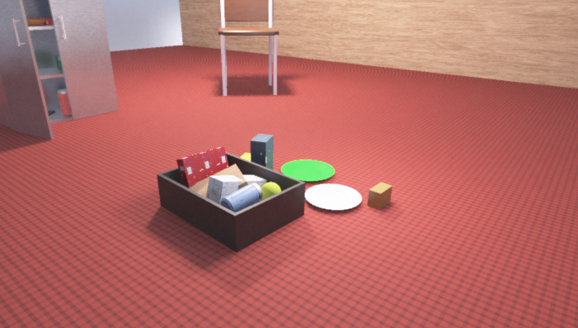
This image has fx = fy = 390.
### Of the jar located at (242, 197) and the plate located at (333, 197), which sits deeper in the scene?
The plate.

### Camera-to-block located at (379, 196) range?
Around 1.34 m.

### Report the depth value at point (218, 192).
Around 1.22 m.

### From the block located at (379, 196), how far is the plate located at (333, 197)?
Around 0.17 m.

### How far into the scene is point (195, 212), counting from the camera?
Around 1.21 m.

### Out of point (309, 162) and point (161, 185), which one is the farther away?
Point (309, 162).

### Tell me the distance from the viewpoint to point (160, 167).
Around 1.67 m.

